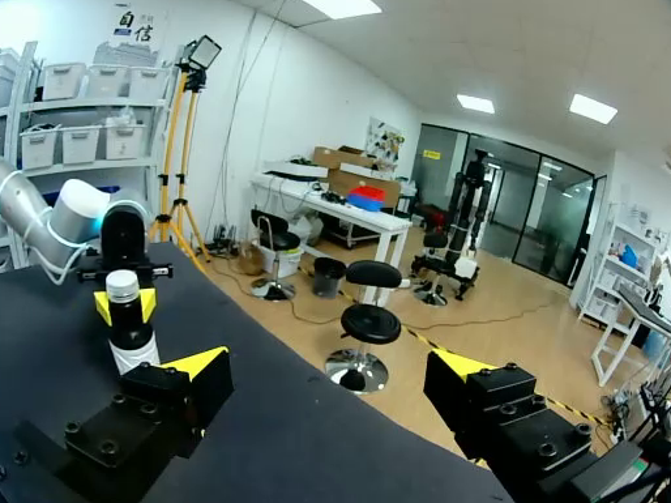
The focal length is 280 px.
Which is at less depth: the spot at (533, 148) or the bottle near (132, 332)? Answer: The bottle near (132, 332)
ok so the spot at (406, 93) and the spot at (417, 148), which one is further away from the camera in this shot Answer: The spot at (417, 148)
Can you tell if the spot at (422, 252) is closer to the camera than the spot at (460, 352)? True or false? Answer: False
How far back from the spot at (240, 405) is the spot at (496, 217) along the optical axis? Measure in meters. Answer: 4.16 m
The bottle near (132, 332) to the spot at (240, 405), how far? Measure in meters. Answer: 0.19 m
